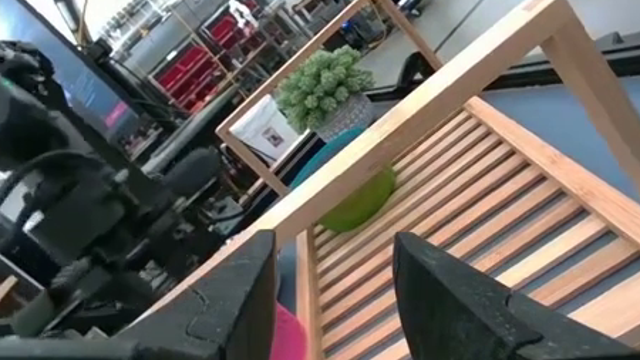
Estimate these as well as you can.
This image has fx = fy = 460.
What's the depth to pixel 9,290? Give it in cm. I'd say 321.1 centimetres.
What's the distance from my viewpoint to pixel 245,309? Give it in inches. Depth: 2.9 inches.
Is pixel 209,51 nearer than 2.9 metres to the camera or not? Nope.
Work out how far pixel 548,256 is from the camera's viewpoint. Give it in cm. 29.6 centimetres, roughly.
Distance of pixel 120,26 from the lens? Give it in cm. About 419.5 centimetres from the camera.
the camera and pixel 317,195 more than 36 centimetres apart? Nope.
